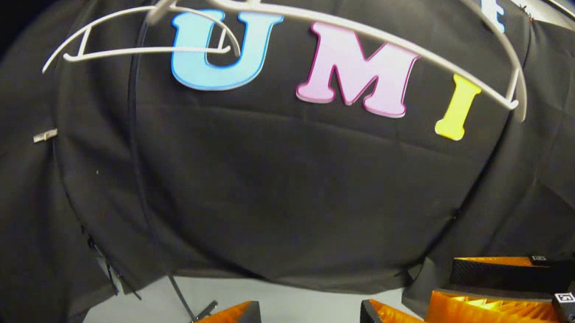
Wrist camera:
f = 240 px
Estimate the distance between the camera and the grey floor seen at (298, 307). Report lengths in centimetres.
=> 77.0 cm
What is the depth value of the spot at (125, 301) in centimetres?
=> 75.8 cm
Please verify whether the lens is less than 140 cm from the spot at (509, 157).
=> yep
